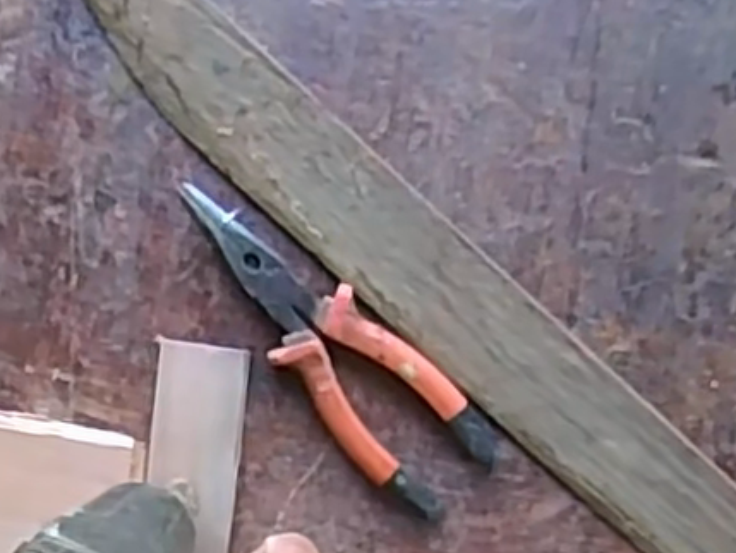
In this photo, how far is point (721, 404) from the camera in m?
0.538

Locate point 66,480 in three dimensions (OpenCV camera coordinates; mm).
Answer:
(-142, 95, 520)

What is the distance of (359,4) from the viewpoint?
0.547 metres

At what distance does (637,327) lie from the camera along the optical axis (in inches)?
21.15

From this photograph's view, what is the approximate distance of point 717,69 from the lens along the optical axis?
547 mm

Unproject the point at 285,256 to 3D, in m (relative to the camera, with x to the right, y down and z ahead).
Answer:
(-0.039, -0.009, 0.535)

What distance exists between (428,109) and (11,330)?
0.224 metres

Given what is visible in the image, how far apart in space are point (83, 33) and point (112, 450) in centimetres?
19.6

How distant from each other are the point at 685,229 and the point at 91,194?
282 mm

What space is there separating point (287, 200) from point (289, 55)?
6.9cm

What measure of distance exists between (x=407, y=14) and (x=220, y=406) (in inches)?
8.03

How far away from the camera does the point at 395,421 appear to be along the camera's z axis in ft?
1.757

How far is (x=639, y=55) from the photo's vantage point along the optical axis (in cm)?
54.7

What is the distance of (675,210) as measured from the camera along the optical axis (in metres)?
0.542

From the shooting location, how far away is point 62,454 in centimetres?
52.0

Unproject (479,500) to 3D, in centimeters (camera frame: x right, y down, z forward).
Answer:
(5.4, 10.8, 53.4)

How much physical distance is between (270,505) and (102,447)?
84mm

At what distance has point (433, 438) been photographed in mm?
536
